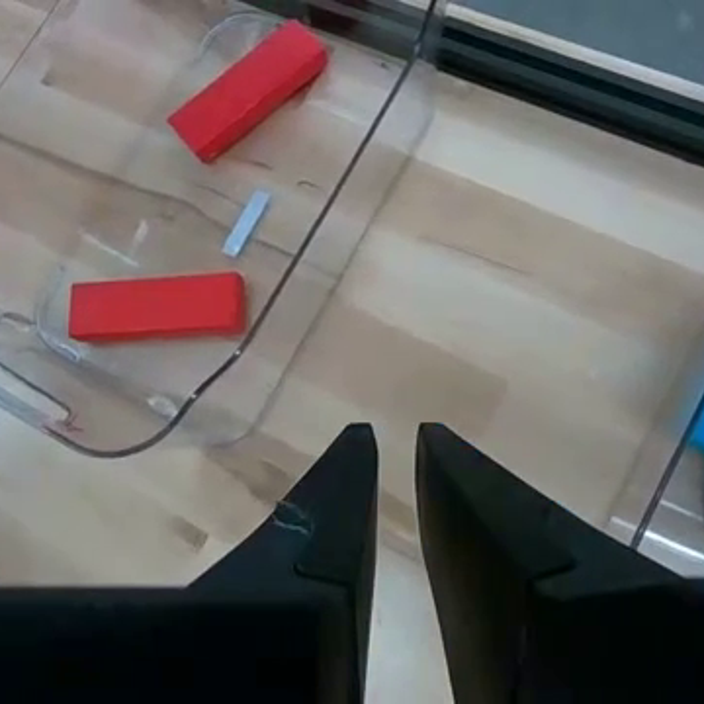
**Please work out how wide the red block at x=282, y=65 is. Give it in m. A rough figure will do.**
0.03 m

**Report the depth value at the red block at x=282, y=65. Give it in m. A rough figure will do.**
0.34 m

